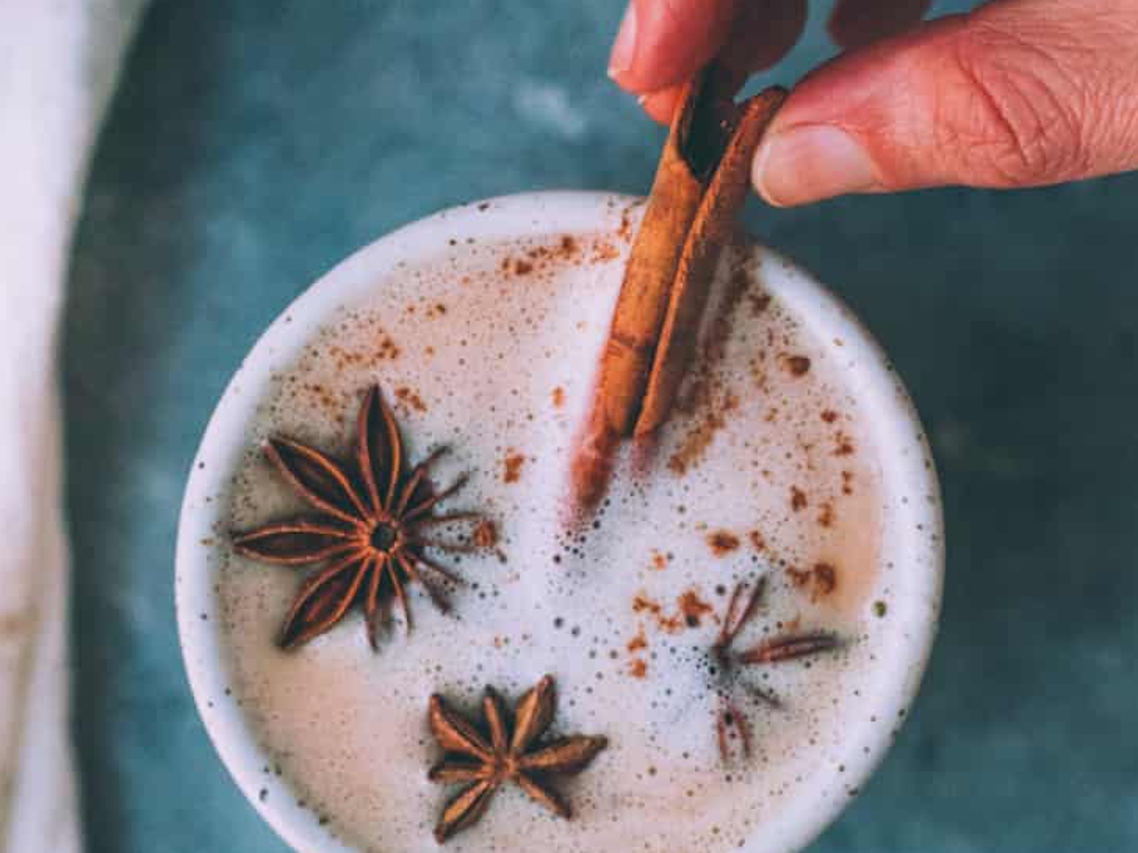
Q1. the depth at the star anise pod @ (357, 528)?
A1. About 34.8 cm from the camera.

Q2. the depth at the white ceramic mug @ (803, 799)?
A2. About 34.6 cm from the camera.

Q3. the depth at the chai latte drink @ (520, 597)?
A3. About 34.9 cm from the camera.

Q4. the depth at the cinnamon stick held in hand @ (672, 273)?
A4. About 33.7 cm from the camera.

